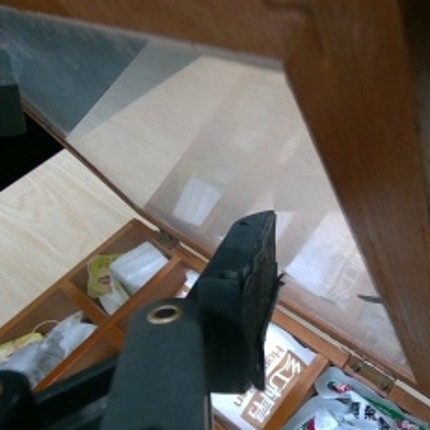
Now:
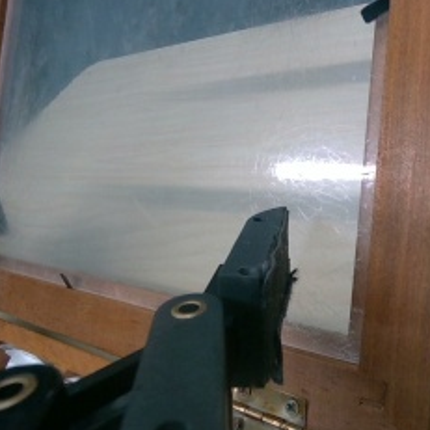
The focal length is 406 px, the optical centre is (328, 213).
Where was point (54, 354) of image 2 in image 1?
hidden
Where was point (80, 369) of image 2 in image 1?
hidden
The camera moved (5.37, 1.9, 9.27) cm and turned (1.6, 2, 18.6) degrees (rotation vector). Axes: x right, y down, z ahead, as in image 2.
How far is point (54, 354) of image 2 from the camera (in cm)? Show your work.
Match in image 1: hidden, so can't triangulate
Depth by eye ≈ 14.4 cm
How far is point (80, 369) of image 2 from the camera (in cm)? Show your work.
Match in image 1: hidden, so can't triangulate
Depth by eye ≈ 13.0 cm
